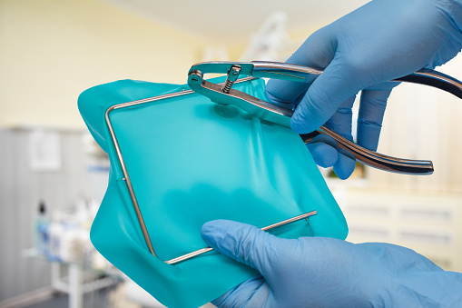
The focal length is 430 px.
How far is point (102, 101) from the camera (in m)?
0.810
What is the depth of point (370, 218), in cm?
313.9
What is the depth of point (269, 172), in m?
0.844
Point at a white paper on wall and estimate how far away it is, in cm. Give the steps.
Location: (44, 151)
Endpoints: (42, 130), (46, 171)
Apparent size = √((46 − 42)² + (171 − 130)²) = 41 px
Real size ≈ 29.0 cm
Depth = focal length × real size ÷ apparent size = 430 × 29.0 ÷ 41 = 304.1 cm
